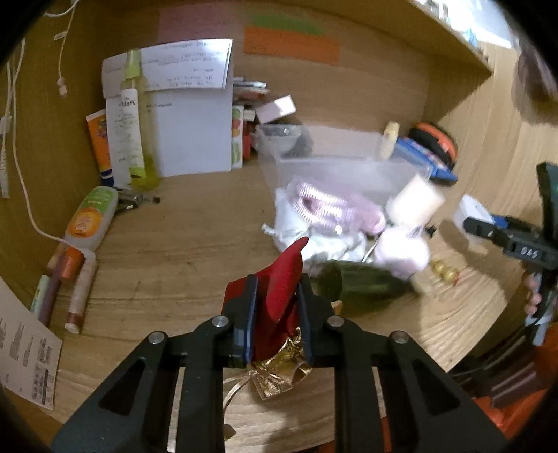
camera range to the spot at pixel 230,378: 114 mm
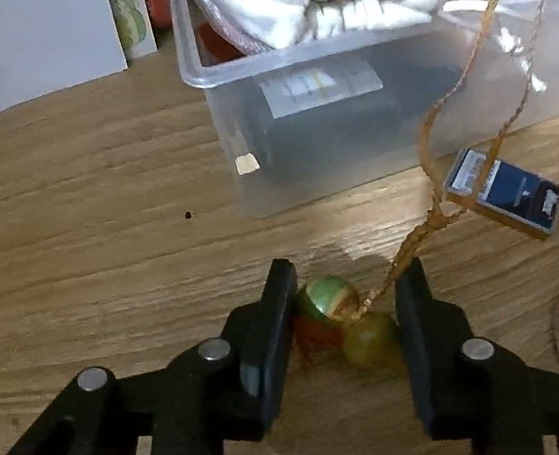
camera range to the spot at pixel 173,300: 150 mm
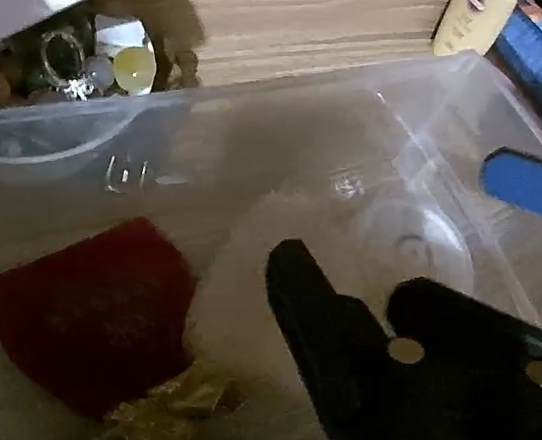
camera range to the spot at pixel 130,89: 185 mm
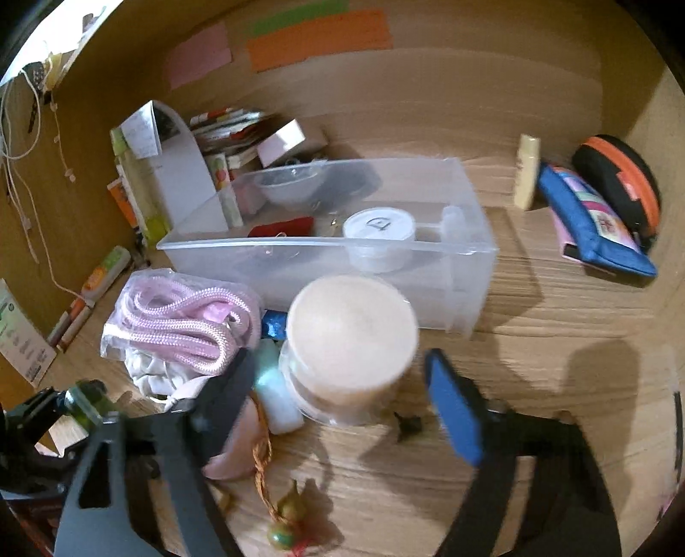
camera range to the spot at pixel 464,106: 261 mm
